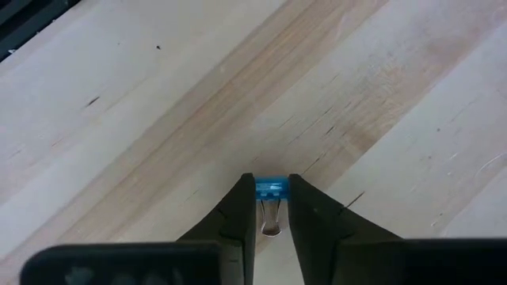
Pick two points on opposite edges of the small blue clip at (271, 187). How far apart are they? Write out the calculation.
Real size ≈ 1.0 cm
Edge pixels: (271, 176), (272, 200)
Size in the image = √((272 - 271)² + (200 - 176)²) = 24 px
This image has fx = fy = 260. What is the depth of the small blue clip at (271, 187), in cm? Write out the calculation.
Distance = focal length · real size / size in the image = 260 · 1.0 / 24 = 10.8 cm
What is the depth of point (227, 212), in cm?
7.1
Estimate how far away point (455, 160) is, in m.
0.119
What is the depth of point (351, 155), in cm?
11.8
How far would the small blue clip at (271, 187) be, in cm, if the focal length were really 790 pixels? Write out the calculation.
Distance = focal length · real size / size in the image = 790 · 1.0 / 24 = 32.9 cm
